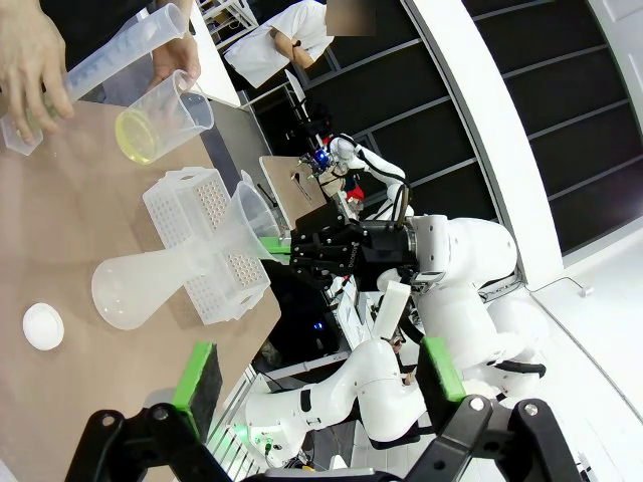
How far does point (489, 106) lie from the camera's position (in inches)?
151.56

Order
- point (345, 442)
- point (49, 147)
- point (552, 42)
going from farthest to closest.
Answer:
1. point (552, 42)
2. point (345, 442)
3. point (49, 147)

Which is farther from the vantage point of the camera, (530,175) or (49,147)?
(530,175)

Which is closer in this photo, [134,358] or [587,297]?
[134,358]

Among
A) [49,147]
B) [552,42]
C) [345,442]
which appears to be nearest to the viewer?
[49,147]

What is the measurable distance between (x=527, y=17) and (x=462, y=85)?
145.0cm

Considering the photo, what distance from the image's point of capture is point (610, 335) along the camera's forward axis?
279.0cm

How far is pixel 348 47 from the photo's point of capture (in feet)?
13.347

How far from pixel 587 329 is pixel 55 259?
4.252 m

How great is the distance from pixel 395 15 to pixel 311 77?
1361 millimetres

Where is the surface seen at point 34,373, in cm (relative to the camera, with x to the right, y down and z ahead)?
(-30.5, 13.4, 28.7)

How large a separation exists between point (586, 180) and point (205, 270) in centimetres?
522.7

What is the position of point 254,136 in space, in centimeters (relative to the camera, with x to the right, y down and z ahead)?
(-81.6, -141.6, 440.9)

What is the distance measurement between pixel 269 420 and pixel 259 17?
4765mm

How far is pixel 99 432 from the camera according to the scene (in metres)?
0.083

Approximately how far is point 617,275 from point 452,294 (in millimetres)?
4693

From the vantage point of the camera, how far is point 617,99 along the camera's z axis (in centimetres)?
348.7

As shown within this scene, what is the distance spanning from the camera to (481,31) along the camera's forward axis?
11.862 feet

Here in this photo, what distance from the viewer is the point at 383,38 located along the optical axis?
3960 mm

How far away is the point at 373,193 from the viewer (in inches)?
181.18

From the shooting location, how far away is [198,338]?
0.607m

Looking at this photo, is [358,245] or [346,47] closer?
[358,245]

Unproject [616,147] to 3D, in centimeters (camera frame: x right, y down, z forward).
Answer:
(414.4, -140.6, 370.5)
